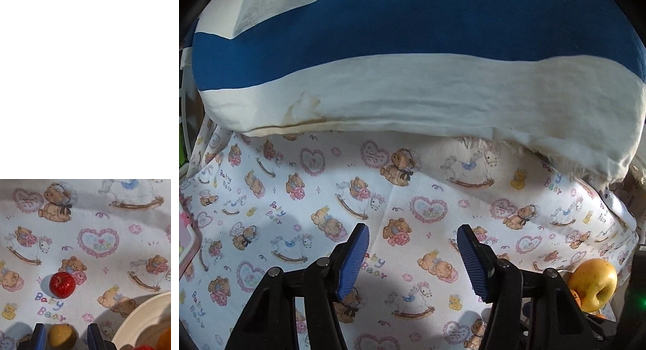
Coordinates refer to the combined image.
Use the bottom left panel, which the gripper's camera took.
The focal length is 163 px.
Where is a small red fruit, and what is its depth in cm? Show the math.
Position in the image: (62, 284)
Edge pixels: (52, 294), (71, 275)
Size in pixels = √((71 − 52)² + (294 − 275)²) = 27 px
Physical size ≈ 2.6 cm
Distance from the camera = focal length × physical size ÷ size in pixels = 163 × 2.6 ÷ 27 = 15.7 cm
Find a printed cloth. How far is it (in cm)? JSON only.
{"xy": [119, 213], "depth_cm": 11.2}
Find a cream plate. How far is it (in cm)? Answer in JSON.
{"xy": [135, 311], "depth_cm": 12.6}
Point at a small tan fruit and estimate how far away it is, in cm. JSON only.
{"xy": [62, 336], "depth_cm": 12.2}
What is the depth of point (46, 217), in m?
0.133
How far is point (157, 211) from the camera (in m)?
0.100
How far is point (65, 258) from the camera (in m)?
0.162
